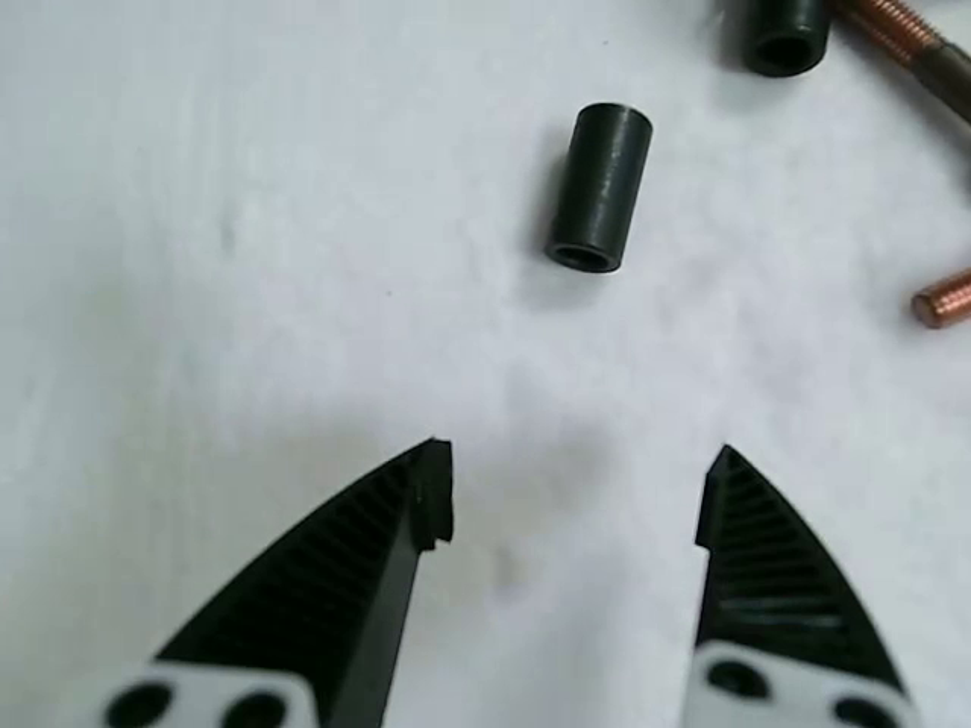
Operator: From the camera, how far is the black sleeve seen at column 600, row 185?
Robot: Approximately 0.155 meters.
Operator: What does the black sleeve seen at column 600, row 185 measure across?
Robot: 0.018 meters
